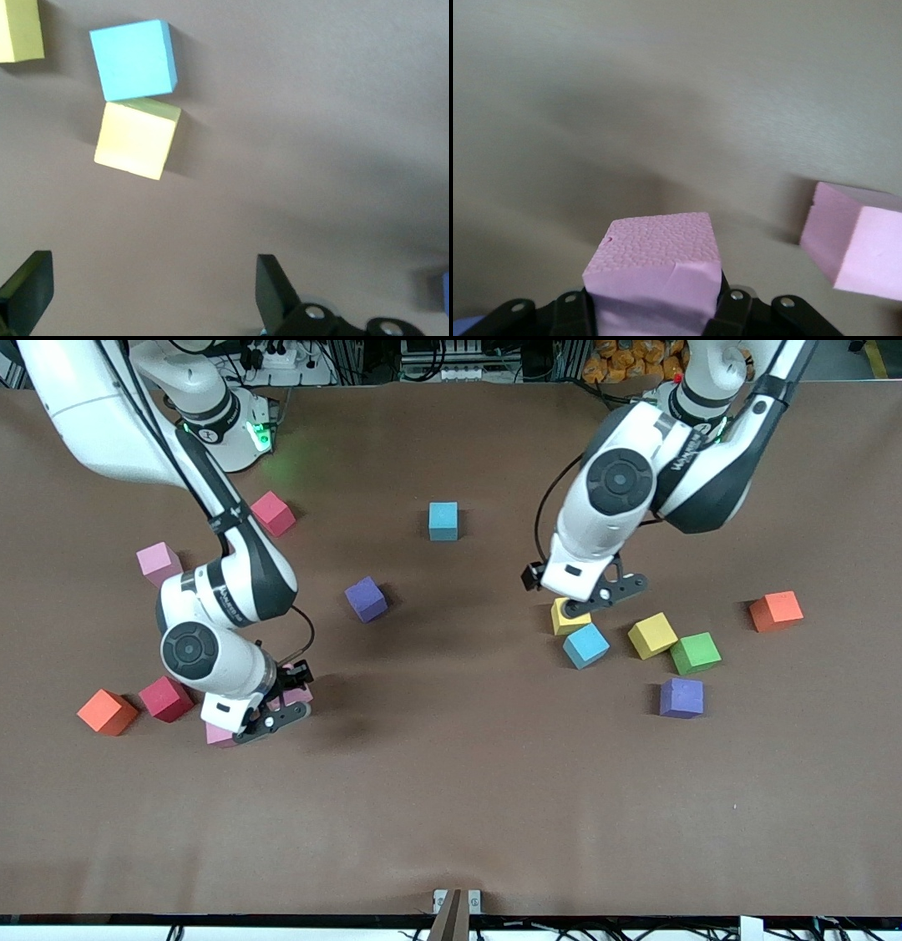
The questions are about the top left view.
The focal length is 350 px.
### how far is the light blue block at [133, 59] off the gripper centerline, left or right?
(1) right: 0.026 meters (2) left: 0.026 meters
2

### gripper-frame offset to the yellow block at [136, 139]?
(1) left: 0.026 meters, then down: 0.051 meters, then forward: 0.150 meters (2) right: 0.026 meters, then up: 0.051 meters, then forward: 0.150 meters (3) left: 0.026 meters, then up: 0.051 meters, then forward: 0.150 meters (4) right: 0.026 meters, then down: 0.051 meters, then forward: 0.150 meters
3

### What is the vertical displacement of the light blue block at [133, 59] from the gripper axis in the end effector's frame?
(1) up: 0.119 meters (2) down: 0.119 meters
1

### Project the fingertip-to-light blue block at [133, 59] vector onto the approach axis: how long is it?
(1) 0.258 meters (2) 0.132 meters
2

